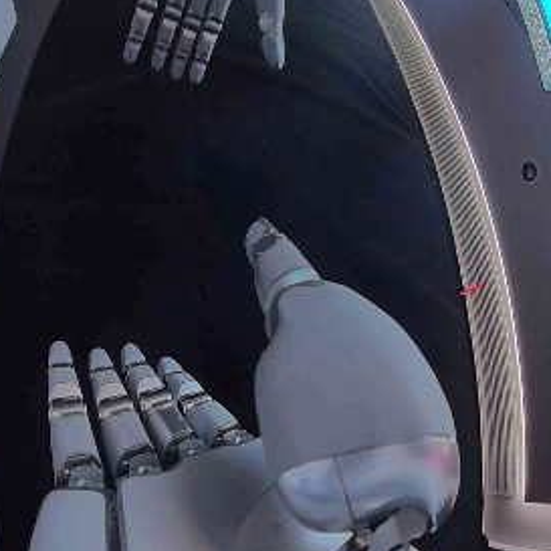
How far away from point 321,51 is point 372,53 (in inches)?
17.23

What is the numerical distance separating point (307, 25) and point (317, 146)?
653 millimetres

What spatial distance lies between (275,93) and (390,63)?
0.983m

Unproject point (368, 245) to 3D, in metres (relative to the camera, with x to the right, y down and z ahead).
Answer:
(0.306, -0.080, 0.867)

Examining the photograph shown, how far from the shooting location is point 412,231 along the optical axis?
1000mm

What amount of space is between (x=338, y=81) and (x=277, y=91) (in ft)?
1.172

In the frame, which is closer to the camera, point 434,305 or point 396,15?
point 434,305

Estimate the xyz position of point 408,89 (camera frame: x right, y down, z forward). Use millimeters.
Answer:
(786, -863, 1352)

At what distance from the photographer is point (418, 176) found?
1.130m

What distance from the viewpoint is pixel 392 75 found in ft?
4.336

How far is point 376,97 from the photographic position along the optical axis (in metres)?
1.159

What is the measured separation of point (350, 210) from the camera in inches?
34.28

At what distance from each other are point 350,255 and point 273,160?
1.072 feet

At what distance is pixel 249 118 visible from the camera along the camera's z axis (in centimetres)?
79.2

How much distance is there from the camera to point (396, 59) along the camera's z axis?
1.406m

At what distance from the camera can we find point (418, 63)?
128.8 cm

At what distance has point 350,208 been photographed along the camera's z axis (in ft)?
2.866

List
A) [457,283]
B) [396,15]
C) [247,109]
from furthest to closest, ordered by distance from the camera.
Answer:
1. [396,15]
2. [457,283]
3. [247,109]

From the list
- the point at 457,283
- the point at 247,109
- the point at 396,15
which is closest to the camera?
the point at 247,109

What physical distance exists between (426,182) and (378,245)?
1.716 ft

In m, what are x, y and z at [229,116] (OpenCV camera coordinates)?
(-0.135, -0.387, 0.761)

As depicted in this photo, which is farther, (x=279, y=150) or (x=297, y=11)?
(x=297, y=11)

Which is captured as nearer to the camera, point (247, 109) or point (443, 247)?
point (247, 109)
